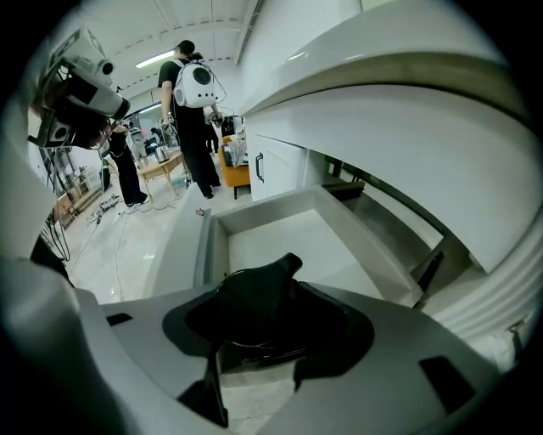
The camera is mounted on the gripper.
Query: Which is farther from the spot the photo was taken from, the spot at pixel (x=168, y=186) or the spot at pixel (x=344, y=155)?
Options: the spot at pixel (x=168, y=186) | the spot at pixel (x=344, y=155)
Result: the spot at pixel (x=168, y=186)
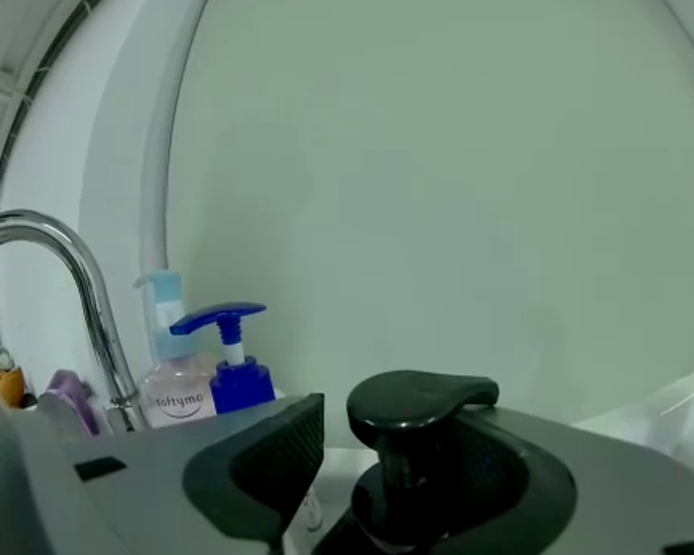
Query: Which is farther from the spot the photo was taken from, the spot at pixel (x=520, y=76) or the spot at pixel (x=220, y=387)?
Options: the spot at pixel (x=220, y=387) | the spot at pixel (x=520, y=76)
Result: the spot at pixel (x=520, y=76)
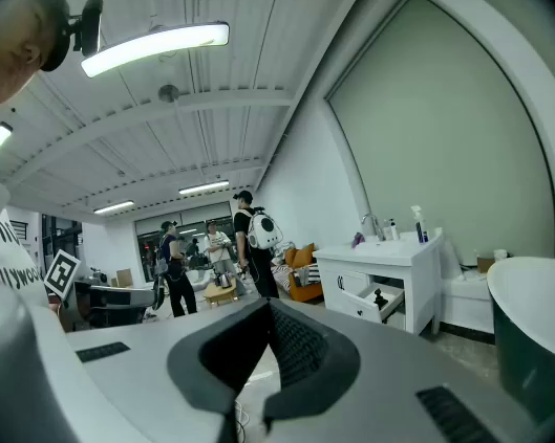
Query: Which is farther from the spot the photo was taken from, the spot at pixel (x=195, y=229) or the spot at pixel (x=286, y=78)?
Options: the spot at pixel (x=286, y=78) | the spot at pixel (x=195, y=229)
Result: the spot at pixel (x=195, y=229)
